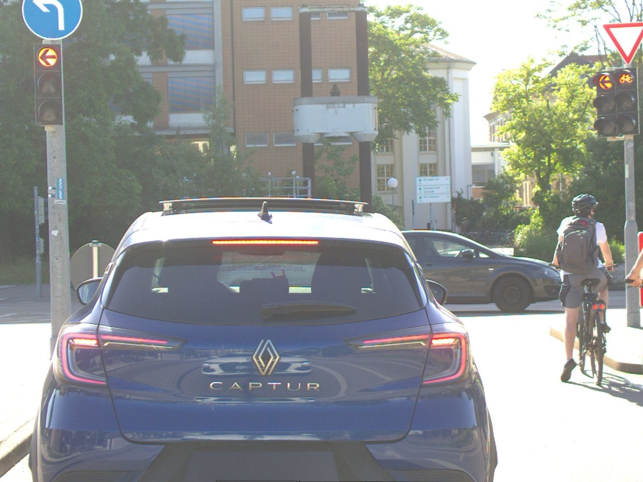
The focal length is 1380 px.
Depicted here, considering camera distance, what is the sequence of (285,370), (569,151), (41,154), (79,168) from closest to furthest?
(285,370)
(41,154)
(79,168)
(569,151)

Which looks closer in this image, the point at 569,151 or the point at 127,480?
the point at 127,480

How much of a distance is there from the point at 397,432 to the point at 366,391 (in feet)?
0.59

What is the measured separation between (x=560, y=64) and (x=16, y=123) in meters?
29.3

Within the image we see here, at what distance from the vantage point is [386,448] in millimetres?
4878

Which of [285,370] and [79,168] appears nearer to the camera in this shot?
[285,370]

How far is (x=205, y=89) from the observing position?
79.5m

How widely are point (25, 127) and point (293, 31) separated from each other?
29.6 m

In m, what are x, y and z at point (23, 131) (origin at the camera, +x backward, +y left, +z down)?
(-52.46, 11.36, -4.14)

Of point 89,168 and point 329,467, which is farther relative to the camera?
point 89,168

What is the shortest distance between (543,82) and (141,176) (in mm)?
32261

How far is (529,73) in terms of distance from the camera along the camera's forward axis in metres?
78.6

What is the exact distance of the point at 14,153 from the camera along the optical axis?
50.8m

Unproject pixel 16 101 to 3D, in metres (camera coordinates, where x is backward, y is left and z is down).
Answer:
(-55.51, 12.30, -5.59)

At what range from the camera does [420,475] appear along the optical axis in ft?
16.0

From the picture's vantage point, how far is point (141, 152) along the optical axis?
6240 centimetres

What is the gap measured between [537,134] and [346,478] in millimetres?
76142

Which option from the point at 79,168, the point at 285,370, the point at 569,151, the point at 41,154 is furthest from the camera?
the point at 569,151

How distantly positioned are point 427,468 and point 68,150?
160 feet

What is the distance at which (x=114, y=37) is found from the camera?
54831mm

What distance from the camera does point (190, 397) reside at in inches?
192

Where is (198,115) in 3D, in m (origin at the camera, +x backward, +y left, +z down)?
(-79.64, 7.12, -7.21)

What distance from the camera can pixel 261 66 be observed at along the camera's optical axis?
79400 mm
